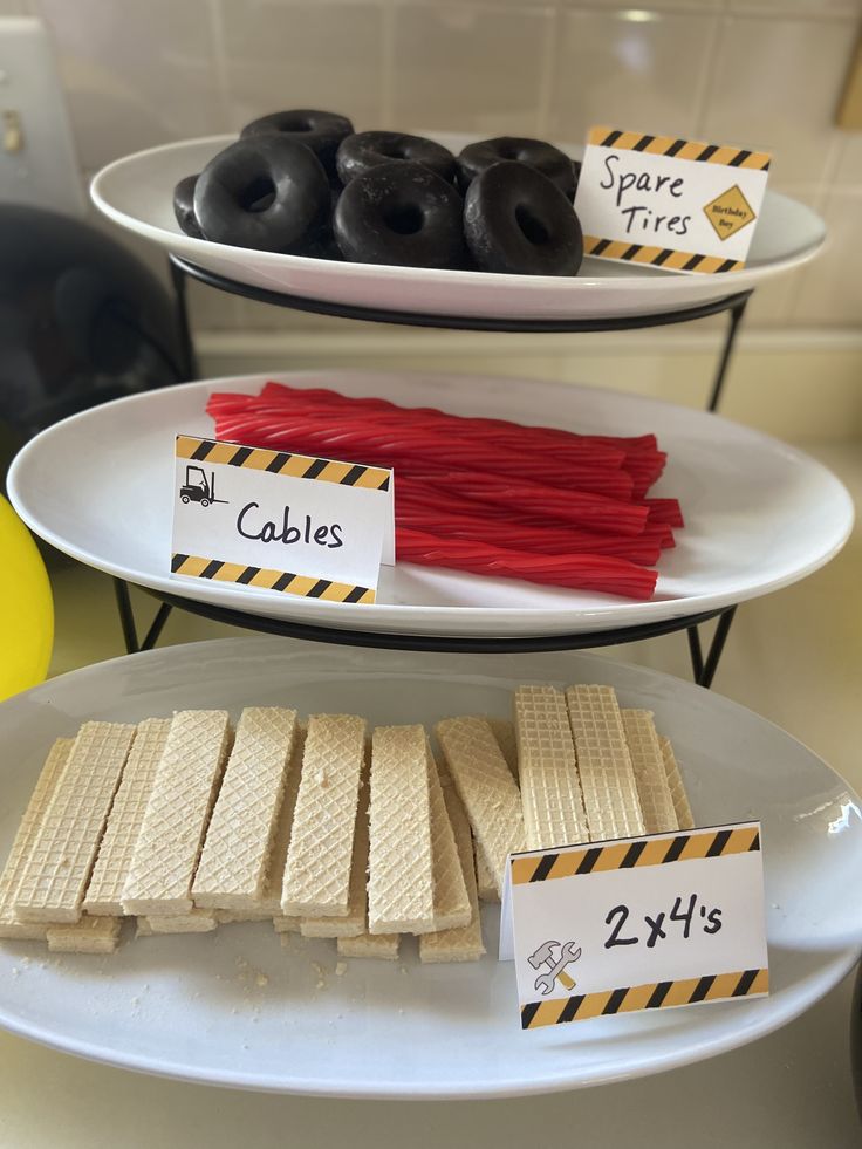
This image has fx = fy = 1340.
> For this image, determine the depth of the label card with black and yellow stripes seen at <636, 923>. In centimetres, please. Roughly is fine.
Approximately 47 centimetres.
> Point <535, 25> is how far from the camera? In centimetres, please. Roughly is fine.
I'd estimate 74 centimetres.
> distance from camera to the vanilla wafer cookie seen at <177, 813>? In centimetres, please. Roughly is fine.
51 centimetres or so.
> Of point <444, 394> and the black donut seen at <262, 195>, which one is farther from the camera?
Point <444, 394> lies farther out.
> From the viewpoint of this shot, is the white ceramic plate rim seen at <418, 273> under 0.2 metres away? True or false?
false
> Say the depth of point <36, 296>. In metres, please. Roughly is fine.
The camera is 0.66 metres from point <36, 296>.
